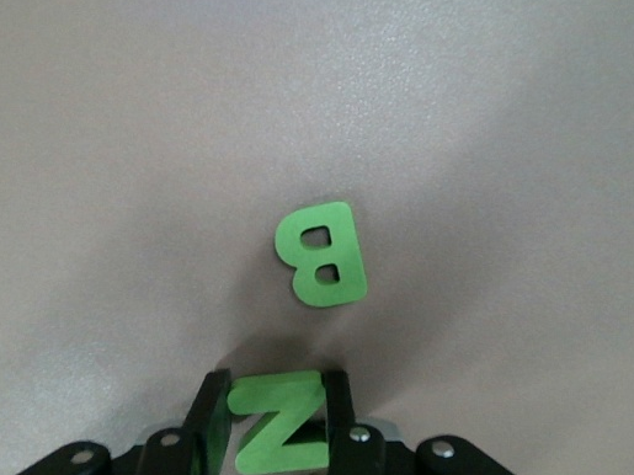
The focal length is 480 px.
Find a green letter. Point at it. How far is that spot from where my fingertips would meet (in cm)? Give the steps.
Where the fingertips would meet: at (276, 396), depth: about 16.4 cm
Green letter: at (318, 292), depth: about 14.6 cm
Ahead = object depth - fingertip depth = 14.6 - 16.4 = -1.8 cm
Right of the fingertips: about 1.4 cm
Down from the fingertips: about -3.9 cm
Distance = sqrt(ahead^2 + right^2 + down^2) = sqrt((-1.8)^2 + 1.4^2 + (-3.9)^2) = 4.5 cm
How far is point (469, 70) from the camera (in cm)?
14.4
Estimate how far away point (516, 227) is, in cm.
14.7
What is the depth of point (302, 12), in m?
0.145
